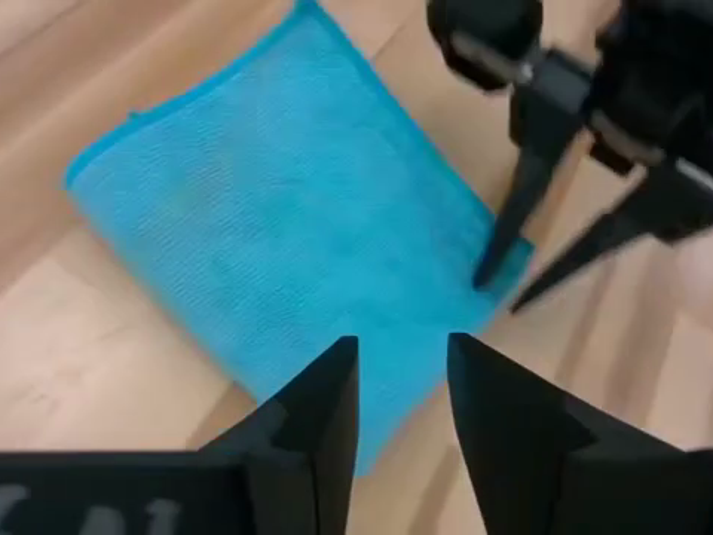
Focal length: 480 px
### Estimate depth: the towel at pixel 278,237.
approximately 20.6 cm

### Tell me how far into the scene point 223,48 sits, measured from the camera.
approximately 24.3 cm

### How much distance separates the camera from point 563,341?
approximately 24.0 cm

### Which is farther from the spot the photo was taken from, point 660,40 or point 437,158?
point 437,158

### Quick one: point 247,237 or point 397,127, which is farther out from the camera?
point 397,127

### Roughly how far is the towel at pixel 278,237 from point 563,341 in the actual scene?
approximately 15.0 cm

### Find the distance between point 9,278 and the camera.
approximately 17.8 cm

